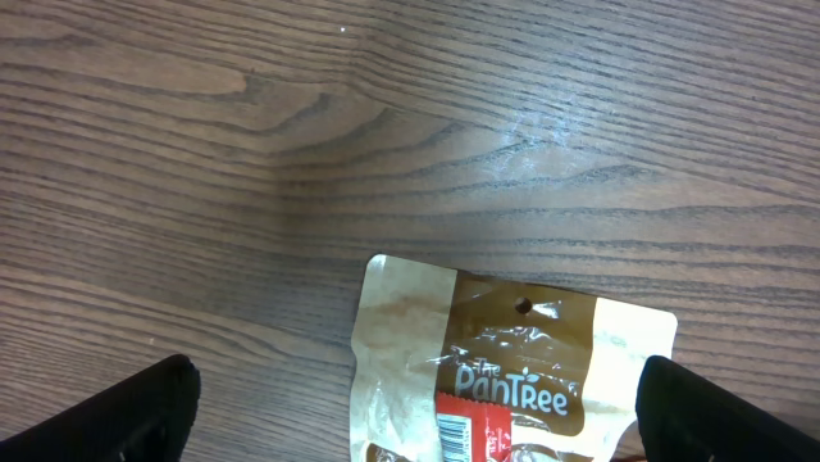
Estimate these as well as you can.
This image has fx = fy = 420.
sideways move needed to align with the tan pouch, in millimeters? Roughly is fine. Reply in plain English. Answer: Estimate: 58 millimetres to the right.
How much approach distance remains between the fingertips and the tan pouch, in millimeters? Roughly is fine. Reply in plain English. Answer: Looks like 80 millimetres.
